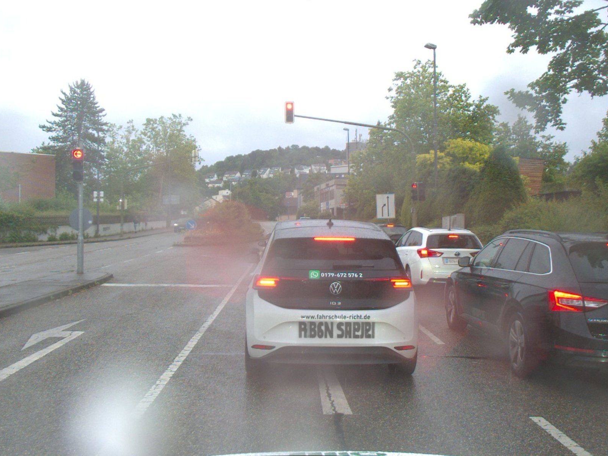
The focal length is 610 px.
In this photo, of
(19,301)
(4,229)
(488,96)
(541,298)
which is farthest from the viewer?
(488,96)

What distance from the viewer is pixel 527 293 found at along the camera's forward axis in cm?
591

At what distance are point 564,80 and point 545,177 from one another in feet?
211

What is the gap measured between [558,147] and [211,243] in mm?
59080

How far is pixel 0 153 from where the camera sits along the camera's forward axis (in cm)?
7533

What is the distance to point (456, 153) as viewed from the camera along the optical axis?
49070 millimetres

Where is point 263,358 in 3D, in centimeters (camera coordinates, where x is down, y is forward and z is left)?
(117, 579, 38)

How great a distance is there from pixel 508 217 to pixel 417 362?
17.3m

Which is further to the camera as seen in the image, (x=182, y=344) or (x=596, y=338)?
(x=182, y=344)

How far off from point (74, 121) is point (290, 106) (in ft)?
193

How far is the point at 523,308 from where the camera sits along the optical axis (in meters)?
6.51

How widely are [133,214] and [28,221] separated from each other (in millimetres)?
19510

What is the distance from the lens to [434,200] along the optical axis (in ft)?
104

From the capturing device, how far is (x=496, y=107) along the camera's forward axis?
5633cm

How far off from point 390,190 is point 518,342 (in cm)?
4048

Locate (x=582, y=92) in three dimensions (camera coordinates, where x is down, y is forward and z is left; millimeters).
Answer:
(-3164, 15037, -6854)

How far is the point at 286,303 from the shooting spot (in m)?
5.74

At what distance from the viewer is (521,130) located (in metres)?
77.8

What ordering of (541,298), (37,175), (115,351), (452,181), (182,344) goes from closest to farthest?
(541,298) → (115,351) → (182,344) → (452,181) → (37,175)

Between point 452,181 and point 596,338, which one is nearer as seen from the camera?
point 596,338

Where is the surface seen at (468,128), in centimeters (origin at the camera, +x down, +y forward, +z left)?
(-848, 5469, -1467)

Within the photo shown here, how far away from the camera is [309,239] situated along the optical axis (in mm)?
6058

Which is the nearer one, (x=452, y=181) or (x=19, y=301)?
(x=19, y=301)
